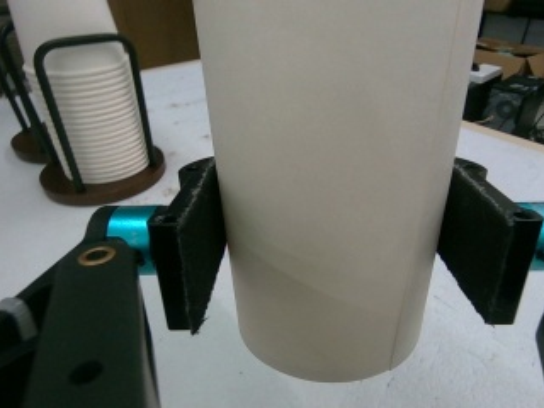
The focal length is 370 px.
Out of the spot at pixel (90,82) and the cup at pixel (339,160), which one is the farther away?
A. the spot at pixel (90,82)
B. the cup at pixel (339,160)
A. the spot at pixel (90,82)
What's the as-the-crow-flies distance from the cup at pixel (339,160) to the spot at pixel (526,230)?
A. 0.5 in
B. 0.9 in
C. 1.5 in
C. 1.5 in
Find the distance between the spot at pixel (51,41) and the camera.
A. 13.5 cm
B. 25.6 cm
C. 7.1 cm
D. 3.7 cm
B. 25.6 cm
